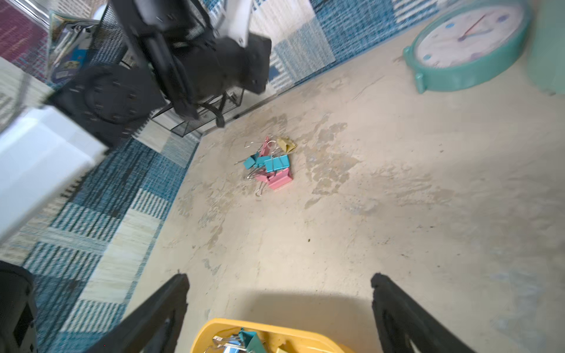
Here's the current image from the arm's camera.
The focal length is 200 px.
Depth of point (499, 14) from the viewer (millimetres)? 264 millimetres
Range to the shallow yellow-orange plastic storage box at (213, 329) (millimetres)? 282 millimetres
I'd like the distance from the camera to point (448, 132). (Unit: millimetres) 268 millimetres
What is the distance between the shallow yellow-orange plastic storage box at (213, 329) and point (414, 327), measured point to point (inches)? 11.8 inches
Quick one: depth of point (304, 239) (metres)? 0.326 metres
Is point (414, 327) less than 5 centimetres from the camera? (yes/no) No
